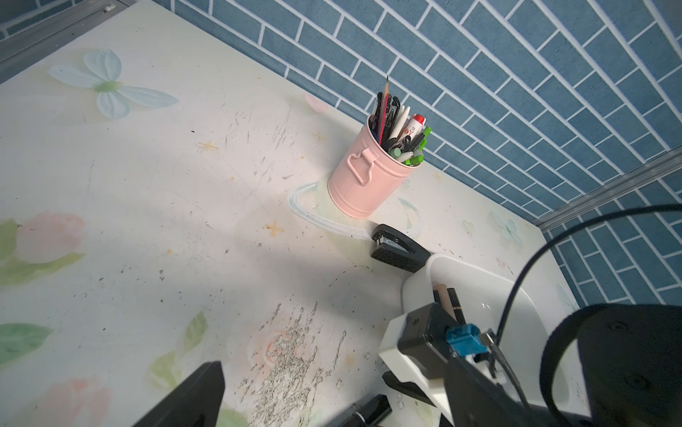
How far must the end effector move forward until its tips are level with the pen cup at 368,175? 25.1 centimeters
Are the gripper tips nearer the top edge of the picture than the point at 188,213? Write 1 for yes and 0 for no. 0
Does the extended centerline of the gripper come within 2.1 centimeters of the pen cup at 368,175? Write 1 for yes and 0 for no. 0
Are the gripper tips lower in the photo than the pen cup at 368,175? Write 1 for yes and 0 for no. 1
